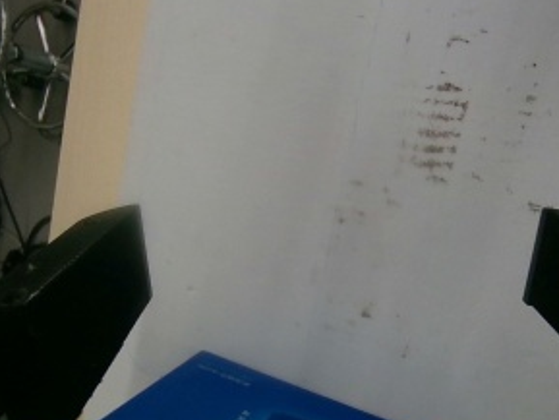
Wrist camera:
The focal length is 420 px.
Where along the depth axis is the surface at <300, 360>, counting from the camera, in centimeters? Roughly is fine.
Its depth is about 35 cm.
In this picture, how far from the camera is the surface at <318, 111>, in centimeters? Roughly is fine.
33 cm or so.
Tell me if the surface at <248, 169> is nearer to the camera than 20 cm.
no
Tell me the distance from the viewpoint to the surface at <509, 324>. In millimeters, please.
Maybe 293 mm.
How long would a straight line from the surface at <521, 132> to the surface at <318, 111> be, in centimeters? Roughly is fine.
That's roughly 15 cm.
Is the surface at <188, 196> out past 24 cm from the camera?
yes
